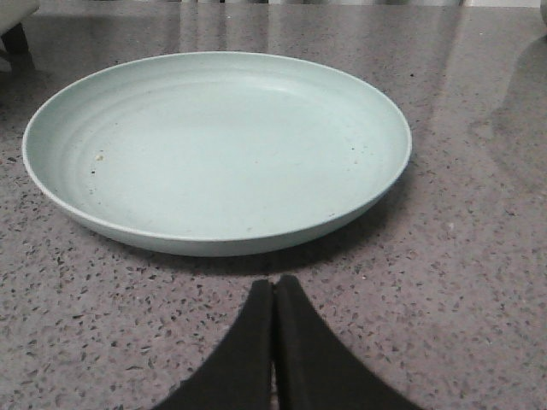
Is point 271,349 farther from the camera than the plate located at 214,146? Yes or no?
No
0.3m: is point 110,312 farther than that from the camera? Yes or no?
No
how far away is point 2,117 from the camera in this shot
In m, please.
0.279
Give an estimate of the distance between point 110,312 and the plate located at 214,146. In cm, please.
12.1
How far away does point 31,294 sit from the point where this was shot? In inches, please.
6.6
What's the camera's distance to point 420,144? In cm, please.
27.2
